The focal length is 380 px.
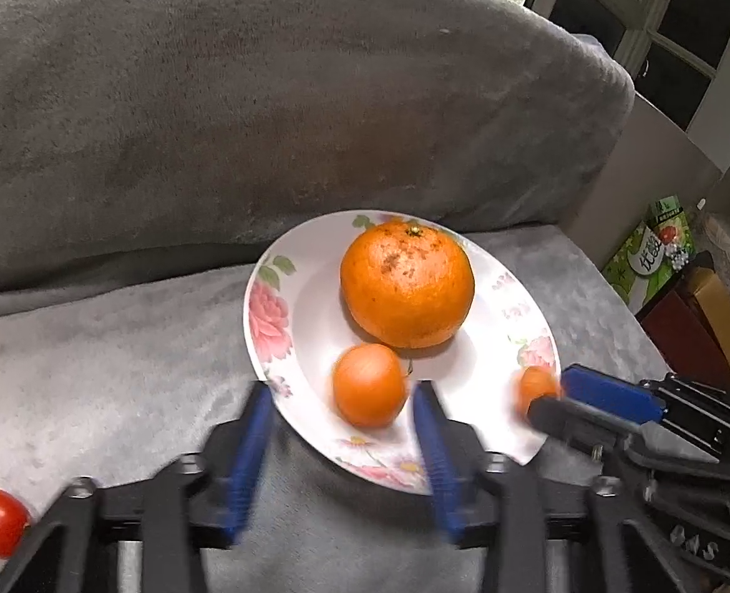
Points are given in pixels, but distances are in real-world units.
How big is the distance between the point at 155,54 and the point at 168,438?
0.16 metres

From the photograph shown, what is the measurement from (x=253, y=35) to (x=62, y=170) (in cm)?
10.1

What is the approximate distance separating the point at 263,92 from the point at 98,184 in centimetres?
8.6

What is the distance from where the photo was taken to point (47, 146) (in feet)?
0.36

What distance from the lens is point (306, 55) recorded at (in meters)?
0.14

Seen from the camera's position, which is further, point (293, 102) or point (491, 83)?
point (491, 83)

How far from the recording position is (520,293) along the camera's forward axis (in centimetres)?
24.0

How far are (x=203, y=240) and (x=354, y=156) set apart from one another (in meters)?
0.10

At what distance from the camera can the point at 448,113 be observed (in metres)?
0.21

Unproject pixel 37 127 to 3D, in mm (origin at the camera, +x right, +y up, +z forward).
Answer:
(-131, 69, 100)

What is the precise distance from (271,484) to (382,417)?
5.9 cm

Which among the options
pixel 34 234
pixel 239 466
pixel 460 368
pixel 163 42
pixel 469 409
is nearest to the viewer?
pixel 239 466

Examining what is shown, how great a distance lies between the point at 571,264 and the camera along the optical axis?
1.107 feet

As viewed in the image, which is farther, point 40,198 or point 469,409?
point 469,409

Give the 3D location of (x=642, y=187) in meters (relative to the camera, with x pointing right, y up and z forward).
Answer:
(0.449, 0.171, 0.481)

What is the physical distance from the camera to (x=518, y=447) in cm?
16.7

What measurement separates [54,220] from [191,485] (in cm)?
15.2

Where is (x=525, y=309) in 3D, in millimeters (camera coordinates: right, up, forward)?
(104, -9, 234)

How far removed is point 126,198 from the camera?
0.494 ft

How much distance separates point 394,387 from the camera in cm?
15.1

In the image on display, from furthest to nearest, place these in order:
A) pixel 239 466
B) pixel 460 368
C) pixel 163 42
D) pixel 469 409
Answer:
pixel 460 368 > pixel 469 409 > pixel 163 42 > pixel 239 466

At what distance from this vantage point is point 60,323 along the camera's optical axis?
163mm

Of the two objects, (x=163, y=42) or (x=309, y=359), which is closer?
(x=163, y=42)
